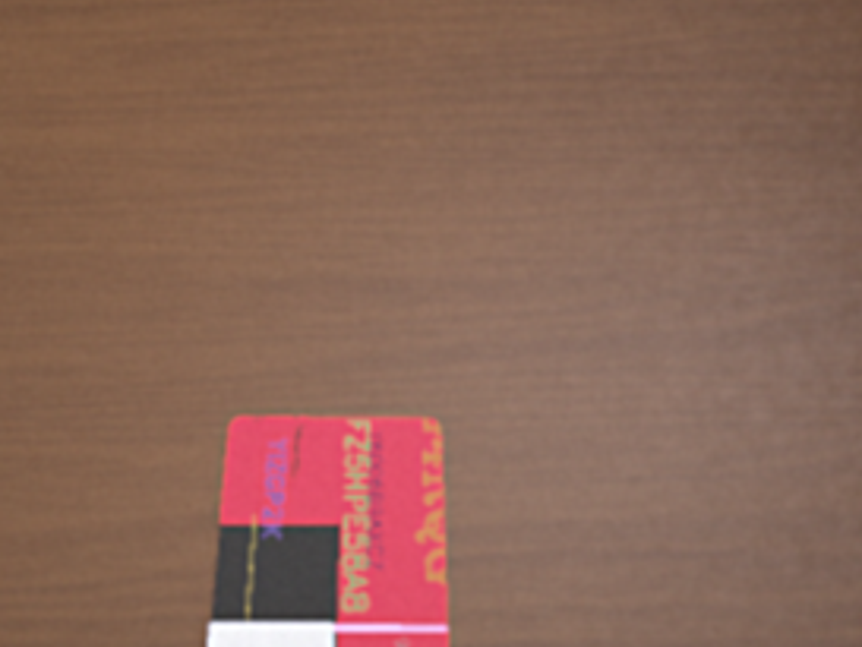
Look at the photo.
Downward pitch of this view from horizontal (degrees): 61
